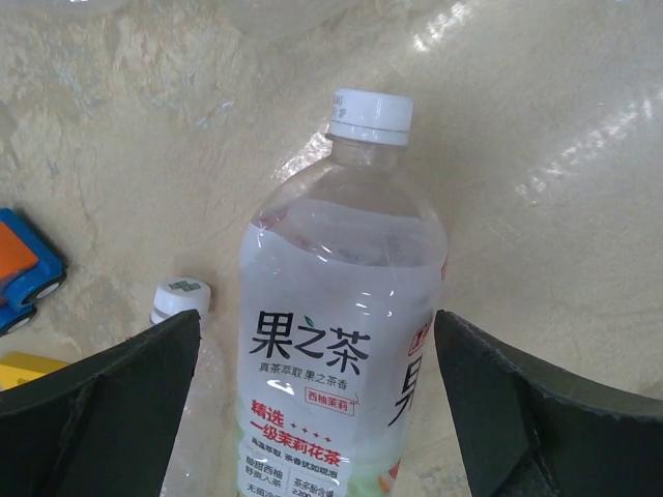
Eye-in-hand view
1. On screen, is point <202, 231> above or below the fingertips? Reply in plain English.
Point <202, 231> appears above the fingertips in the picture.
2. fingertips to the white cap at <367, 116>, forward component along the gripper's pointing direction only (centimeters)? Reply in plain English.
Ignoring sideways offset, the white cap at <367, 116> is ahead of the fingertips along the approach axis by 4.4 centimeters.
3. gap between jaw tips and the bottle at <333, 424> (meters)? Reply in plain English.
Measured from the fingertips, the bottle at <333, 424> is 0.039 meters away.
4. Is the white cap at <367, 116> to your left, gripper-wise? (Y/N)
N
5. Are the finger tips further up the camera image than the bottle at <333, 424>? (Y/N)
Y.
